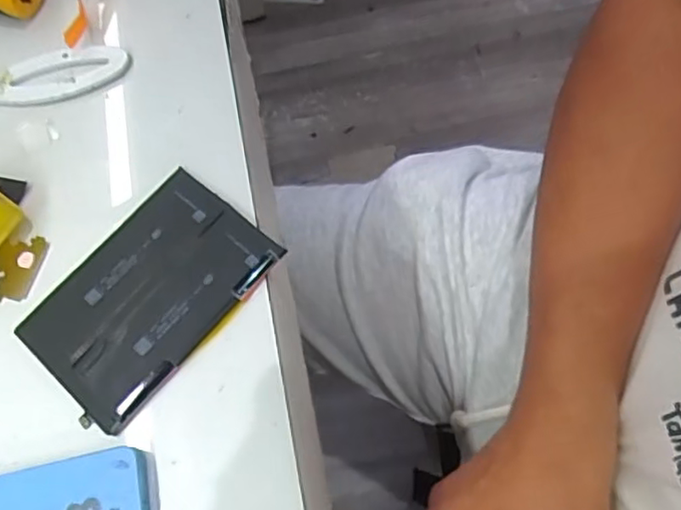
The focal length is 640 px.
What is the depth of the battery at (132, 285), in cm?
28.1
